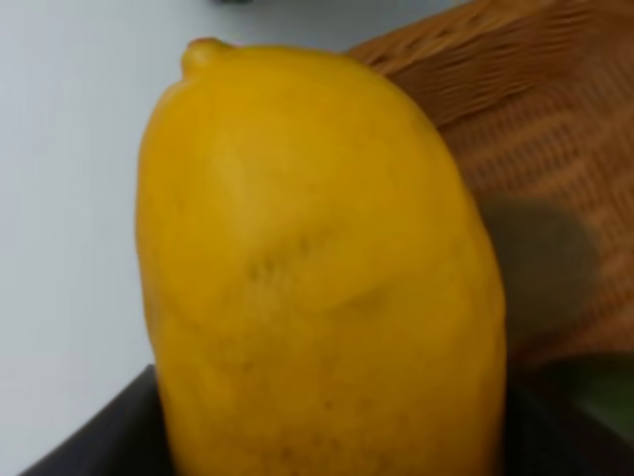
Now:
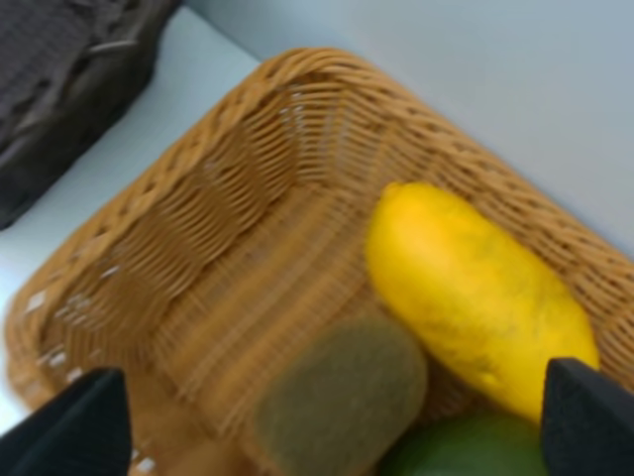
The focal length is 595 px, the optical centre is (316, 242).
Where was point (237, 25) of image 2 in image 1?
out of view
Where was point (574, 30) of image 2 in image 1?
out of view
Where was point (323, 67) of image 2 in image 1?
out of view
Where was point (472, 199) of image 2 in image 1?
out of view
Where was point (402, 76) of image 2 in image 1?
out of view
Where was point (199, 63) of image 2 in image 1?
out of view
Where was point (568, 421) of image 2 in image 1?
on the gripper
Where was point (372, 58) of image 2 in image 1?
out of view
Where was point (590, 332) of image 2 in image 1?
out of view
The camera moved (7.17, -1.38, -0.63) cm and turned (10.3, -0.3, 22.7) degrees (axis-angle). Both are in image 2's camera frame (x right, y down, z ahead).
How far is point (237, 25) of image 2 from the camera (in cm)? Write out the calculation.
In image 1: out of view, so can't triangulate
Depth by eye ≈ 33.5 cm
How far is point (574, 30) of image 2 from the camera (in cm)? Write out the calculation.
In image 1: out of view, so can't triangulate
Depth by eye ≈ 20.8 cm
